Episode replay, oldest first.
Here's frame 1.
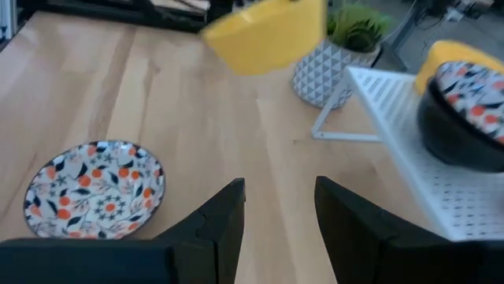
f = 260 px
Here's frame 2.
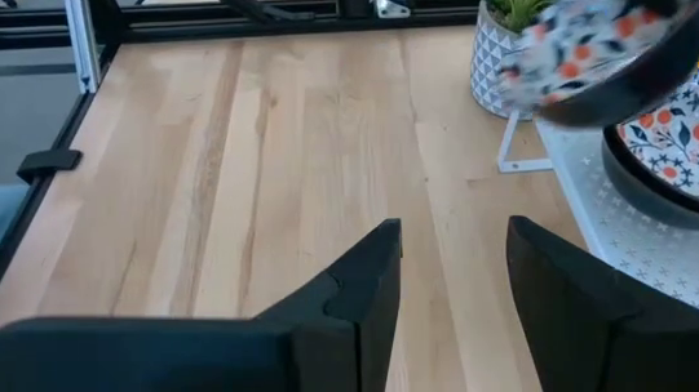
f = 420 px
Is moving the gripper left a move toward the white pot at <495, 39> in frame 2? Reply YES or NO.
NO.
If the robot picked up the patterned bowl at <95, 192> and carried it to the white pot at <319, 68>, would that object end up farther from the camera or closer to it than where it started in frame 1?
farther
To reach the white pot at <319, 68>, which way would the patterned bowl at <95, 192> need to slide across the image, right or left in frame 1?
right
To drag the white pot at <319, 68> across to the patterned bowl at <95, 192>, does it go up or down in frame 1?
down
